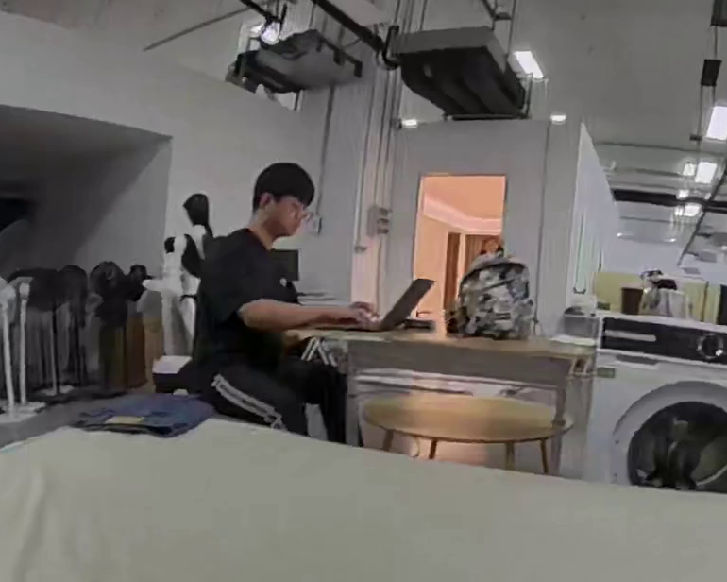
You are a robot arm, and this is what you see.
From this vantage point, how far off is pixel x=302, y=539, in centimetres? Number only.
62
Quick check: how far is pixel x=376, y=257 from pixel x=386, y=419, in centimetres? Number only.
518
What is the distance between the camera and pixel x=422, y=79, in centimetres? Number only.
572
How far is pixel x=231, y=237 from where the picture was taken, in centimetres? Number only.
196
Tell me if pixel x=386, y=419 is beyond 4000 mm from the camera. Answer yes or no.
No.
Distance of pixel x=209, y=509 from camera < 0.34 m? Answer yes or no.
No.
